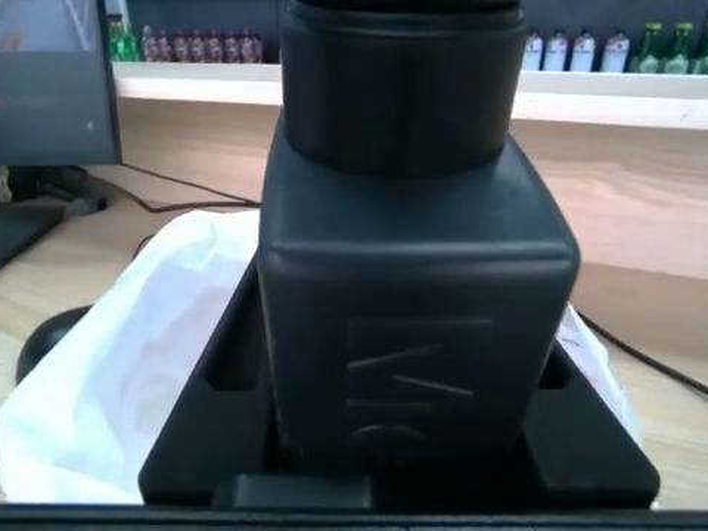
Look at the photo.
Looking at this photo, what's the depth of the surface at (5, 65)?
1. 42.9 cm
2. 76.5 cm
1
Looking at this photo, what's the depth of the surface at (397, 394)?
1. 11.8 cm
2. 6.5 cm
2
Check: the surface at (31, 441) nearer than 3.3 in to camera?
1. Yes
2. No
2
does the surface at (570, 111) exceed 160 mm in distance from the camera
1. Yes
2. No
1
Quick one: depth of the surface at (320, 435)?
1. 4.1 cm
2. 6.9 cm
2
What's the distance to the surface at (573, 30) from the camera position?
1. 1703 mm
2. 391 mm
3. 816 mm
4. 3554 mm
1
